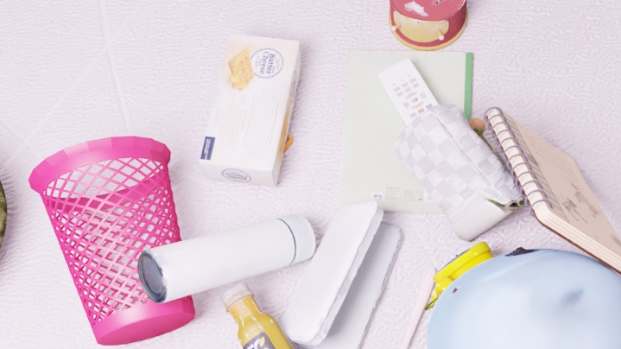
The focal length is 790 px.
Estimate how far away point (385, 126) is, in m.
1.112
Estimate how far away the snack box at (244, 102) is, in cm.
110.8
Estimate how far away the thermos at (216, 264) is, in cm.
98.9
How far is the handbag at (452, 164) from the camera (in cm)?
102.6
